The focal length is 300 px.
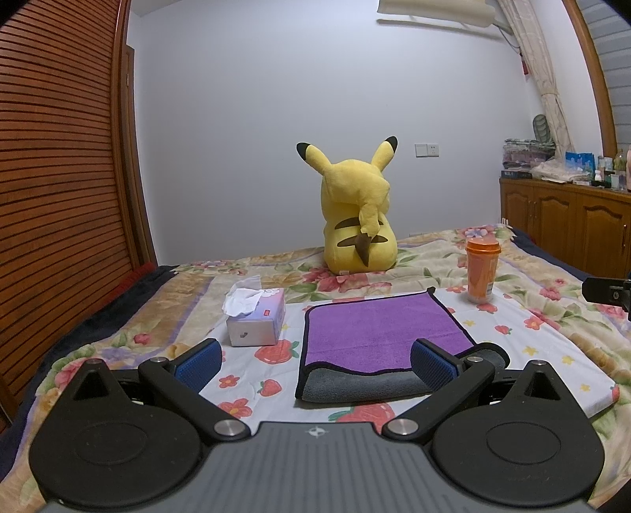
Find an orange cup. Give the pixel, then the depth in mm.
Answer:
[482,270], 556 mm

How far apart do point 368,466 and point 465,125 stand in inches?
86.43

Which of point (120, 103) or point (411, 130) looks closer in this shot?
point (120, 103)

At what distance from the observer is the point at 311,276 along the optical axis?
0.94 m

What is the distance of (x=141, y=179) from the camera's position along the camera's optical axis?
68.02 inches

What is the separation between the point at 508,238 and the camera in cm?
103.0

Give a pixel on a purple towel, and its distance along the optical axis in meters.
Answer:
(378, 334), 0.518 meters

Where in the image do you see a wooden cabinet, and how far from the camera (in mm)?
(568, 229), 1163 mm

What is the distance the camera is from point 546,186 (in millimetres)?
1291

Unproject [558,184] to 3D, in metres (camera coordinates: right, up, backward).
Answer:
(1.346, 0.500, -1.181)

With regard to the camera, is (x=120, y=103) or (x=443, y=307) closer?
(x=443, y=307)

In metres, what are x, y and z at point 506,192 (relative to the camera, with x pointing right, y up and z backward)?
(1.348, 0.577, -1.739)

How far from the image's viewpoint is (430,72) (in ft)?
5.14

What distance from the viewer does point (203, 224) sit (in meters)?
1.87

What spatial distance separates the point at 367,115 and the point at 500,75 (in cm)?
117.3

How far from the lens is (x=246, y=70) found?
1.55 m

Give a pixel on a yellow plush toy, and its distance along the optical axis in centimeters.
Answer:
(357, 225), 87.6 centimeters

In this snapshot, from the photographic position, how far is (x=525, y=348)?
39.5 centimetres

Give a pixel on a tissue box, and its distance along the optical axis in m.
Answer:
(256,317), 0.514 m

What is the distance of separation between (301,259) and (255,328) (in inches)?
23.56

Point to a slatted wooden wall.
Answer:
(59, 197)

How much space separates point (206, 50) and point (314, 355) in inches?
82.27

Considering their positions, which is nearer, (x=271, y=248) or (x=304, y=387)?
(x=304, y=387)
